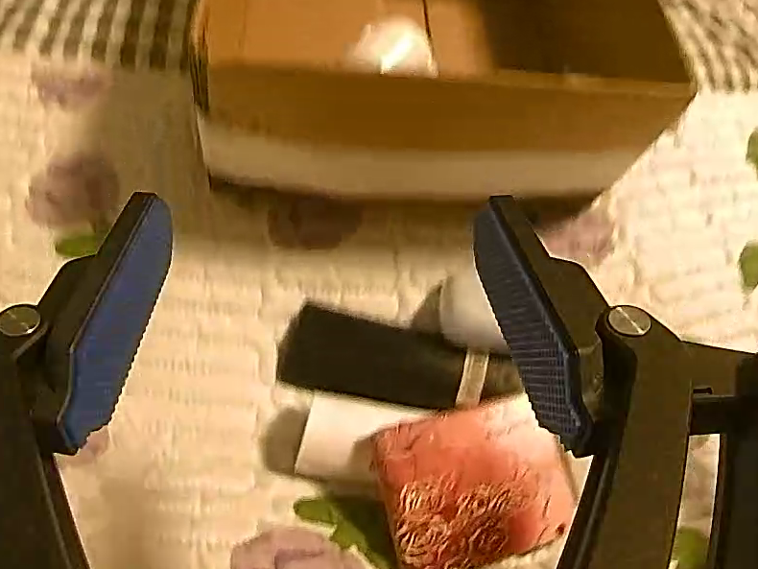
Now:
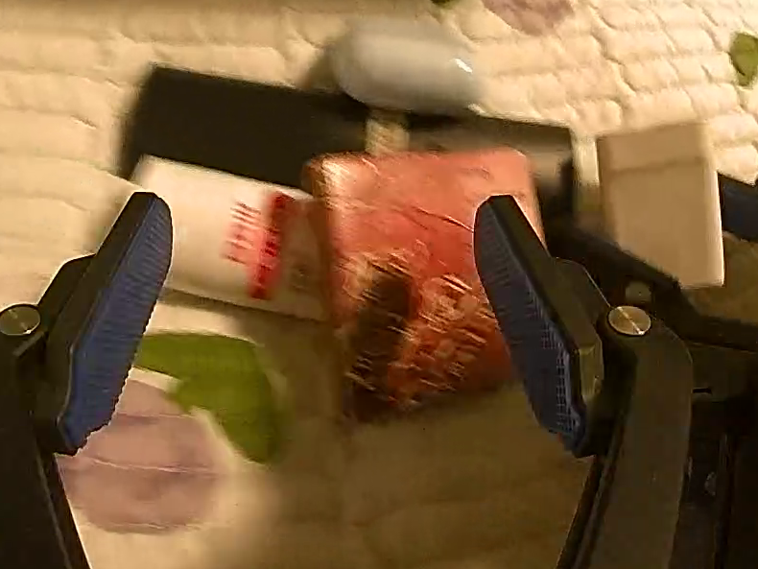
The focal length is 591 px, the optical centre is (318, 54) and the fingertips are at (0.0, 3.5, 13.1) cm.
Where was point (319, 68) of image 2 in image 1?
[427, 312]
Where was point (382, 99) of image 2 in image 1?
[473, 342]
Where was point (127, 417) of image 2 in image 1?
[305, 553]
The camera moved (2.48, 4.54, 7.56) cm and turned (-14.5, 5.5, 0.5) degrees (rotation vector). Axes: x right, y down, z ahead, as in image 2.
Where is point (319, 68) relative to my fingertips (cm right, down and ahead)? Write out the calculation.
Match in image 1: (427, 312)
Lens distortion: too large to triangulate
Depth by eye ≈ 20.3 cm
Right of the camera = (x − centre x) × depth / focal length = (319 − 318) × 20.3 / 591 = 0.0 cm
Down from the camera = (y − centre y) × depth / focal length = (68 − 54) × 20.3 / 591 = 0.5 cm
Offset = (right, down, depth) − fingertips = (0.0, 0.5, 20.3) − (0.0, 3.5, 13.1) = (0.0, -3.0, 7.2) cm
Is that point where the fingertips would close? no
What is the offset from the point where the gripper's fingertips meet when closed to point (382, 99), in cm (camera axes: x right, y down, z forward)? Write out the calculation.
Match in image 1: (473, 342)
Lens distortion: too large to triangulate
Depth by eye ≈ 17.9 cm
Right of the camera = (x − centre x) × depth / focal length = (382 − 318) × 17.9 / 591 = 1.9 cm
Down from the camera = (y − centre y) × depth / focal length = (99 − 54) × 17.9 / 591 = 1.4 cm
Offset = (right, down, depth) − fingertips = (1.9, 1.4, 17.9) − (0.0, 3.5, 13.1) = (1.9, -2.1, 4.8) cm
Is that point where the fingertips would close? no
